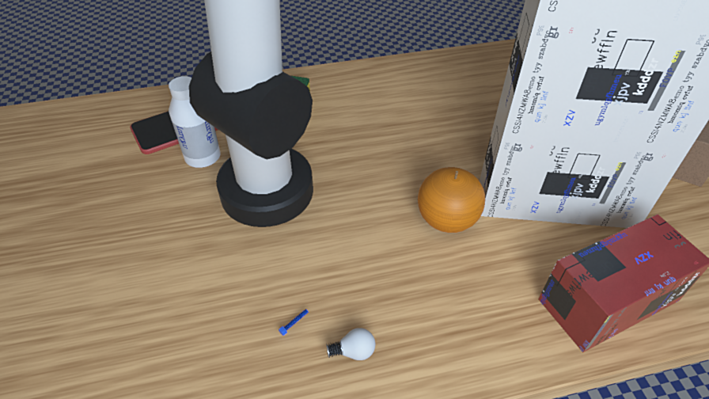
* **deeper of the bolt seen at (295,320) and the bottle seen at (191,127):** bottle
* **greater camera distance (the spot at (627,395), the box seen at (621,281)):** spot at (627,395)
* **the bulb seen at (354,345) depth (millimeters):** 488
* **sensor-to-spot at (157,259) distance (millimeters):** 586
* **shallower of the spot at (531,149) and the spot at (502,52):** spot at (531,149)
